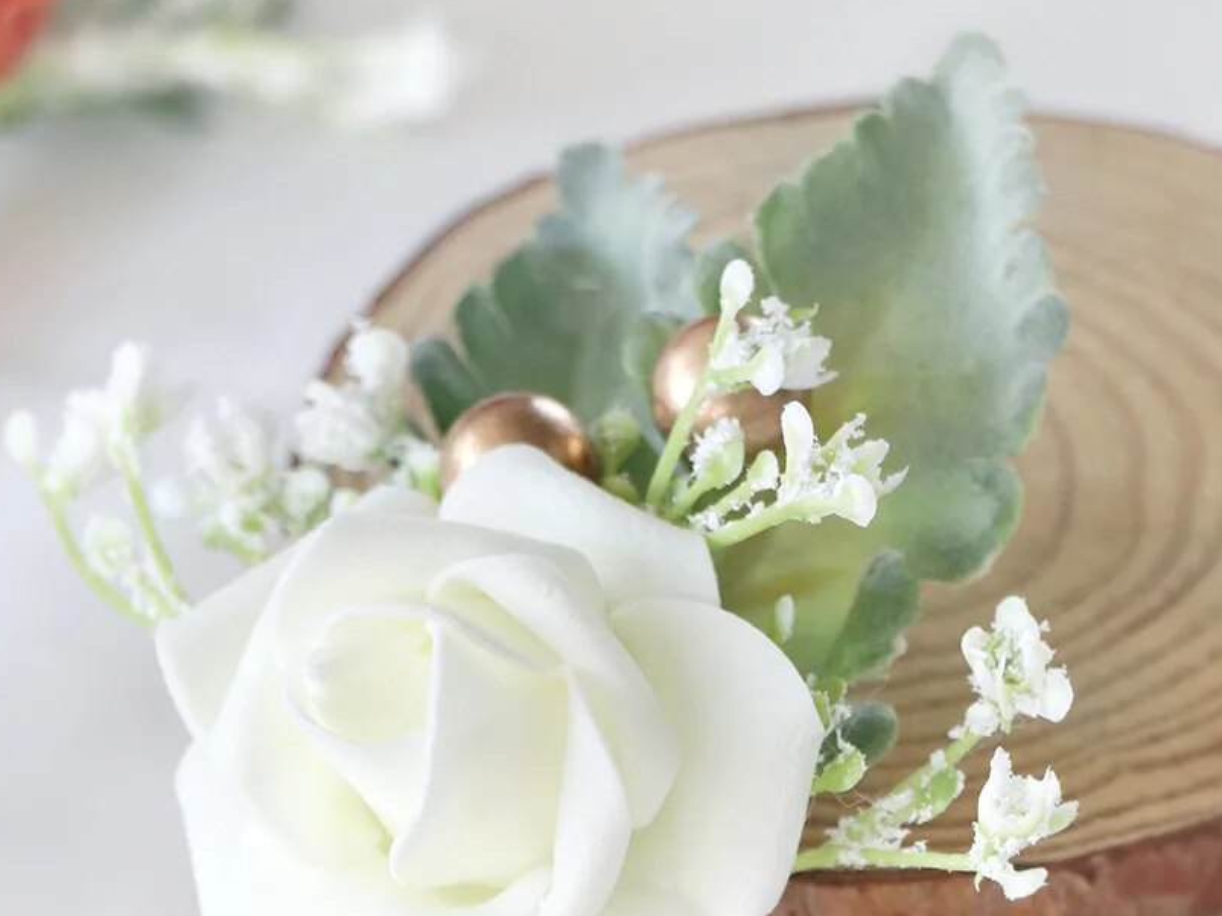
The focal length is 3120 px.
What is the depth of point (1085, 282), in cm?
34.4
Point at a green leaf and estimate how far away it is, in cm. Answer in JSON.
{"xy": [915, 340], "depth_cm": 28.3}
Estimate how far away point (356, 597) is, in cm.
25.6
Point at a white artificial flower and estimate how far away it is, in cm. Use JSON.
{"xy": [481, 760], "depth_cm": 24.8}
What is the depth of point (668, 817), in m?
0.260
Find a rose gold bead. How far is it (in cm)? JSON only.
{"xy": [516, 431], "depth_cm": 28.7}
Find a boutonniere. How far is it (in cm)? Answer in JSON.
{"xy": [569, 635], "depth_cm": 25.0}
